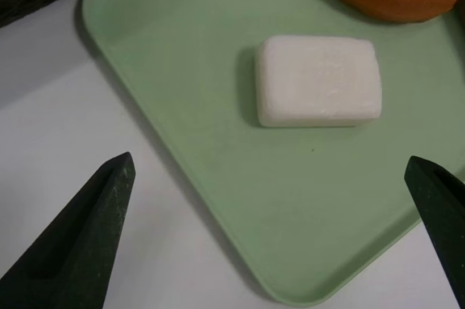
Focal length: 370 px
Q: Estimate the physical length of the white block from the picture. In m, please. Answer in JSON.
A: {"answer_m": 0.089}
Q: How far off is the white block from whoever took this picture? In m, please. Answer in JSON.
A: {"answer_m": 0.248}
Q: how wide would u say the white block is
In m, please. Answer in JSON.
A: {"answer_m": 0.063}
